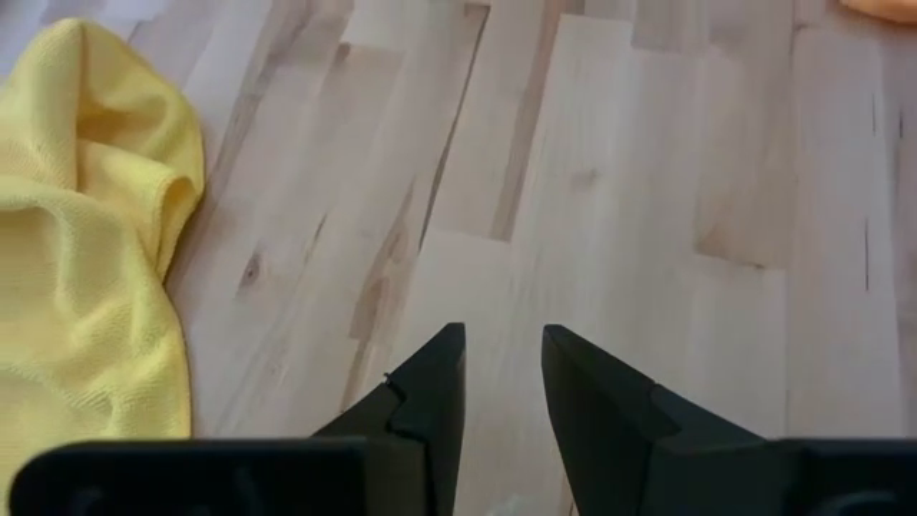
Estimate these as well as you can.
The yellow towel at x=88, y=258: how far in front of the fingers, along the direction the hand points?
a: 5 cm
b: 11 cm
Answer: b
What's the lateral misalignment of the yellow towel at x=88, y=258 relative to the jaws?
a: 19 cm to the left
b: 19 cm to the right
Answer: a
